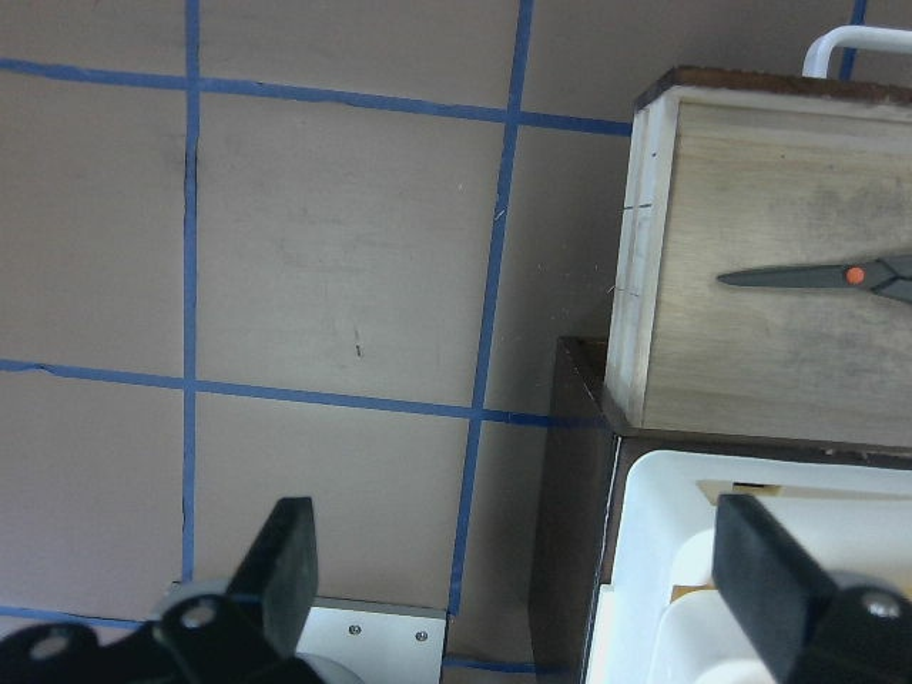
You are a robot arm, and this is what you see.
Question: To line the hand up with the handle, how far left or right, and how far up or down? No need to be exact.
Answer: 20 cm right, 15 cm up

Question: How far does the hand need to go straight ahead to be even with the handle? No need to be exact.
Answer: 23 cm

